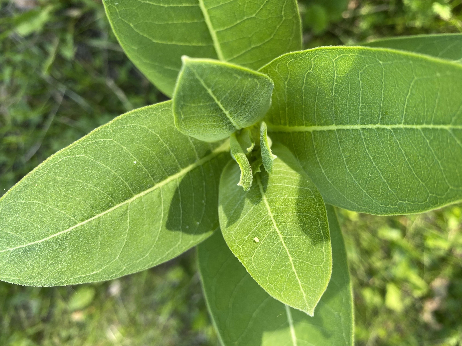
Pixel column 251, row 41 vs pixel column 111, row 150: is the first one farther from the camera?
yes
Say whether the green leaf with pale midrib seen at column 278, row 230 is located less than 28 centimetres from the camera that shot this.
yes
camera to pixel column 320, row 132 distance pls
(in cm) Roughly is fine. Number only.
16
